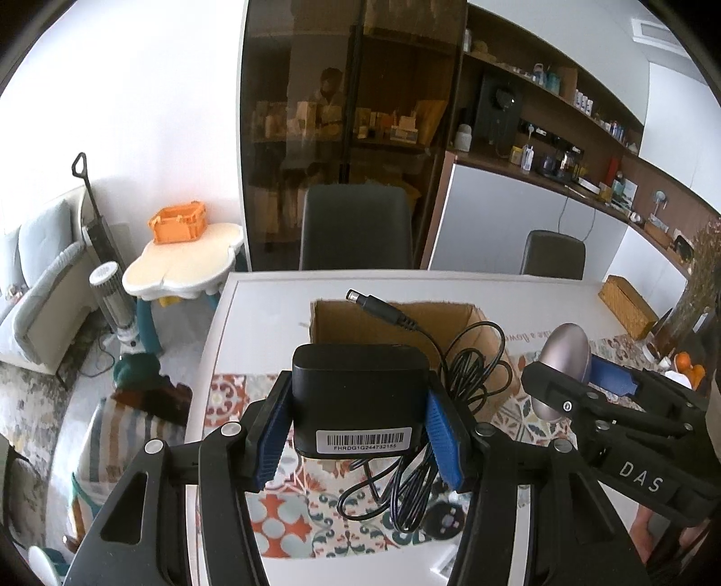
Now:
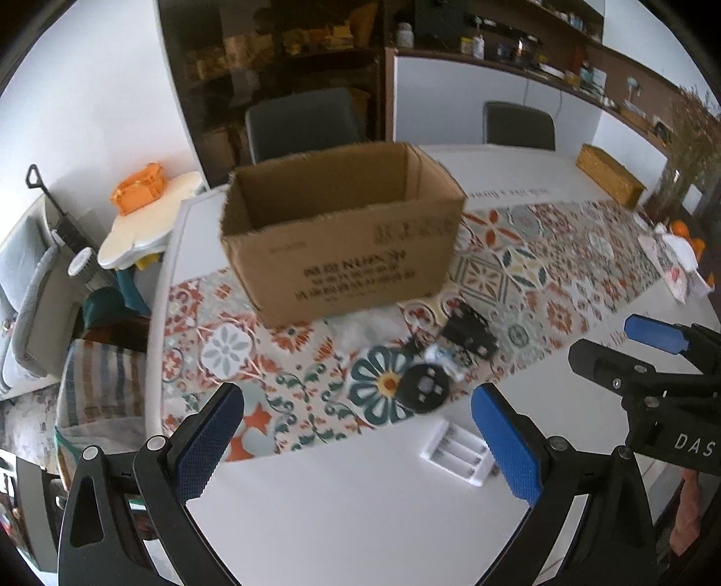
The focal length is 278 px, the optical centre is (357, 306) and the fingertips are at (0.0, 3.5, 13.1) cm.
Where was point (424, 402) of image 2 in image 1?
[444, 533]
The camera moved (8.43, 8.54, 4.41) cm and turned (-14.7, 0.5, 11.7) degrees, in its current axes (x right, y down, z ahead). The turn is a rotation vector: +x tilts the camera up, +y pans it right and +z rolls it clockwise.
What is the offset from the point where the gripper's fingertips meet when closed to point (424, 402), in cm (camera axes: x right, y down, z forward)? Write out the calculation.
Same point in image 1: (444, 533)
Lens distortion: too large to triangulate
Depth ≈ 25.8 cm
Right of the camera ≈ 6.7 cm
Down from the camera ≈ 9.5 cm
Offset = (right, down, depth) − fingertips = (6.7, 9.5, 25.8) − (0.0, 3.5, 13.1) = (6.7, 6.0, 12.7) cm
If I closed now, would that point be between the fingertips? no
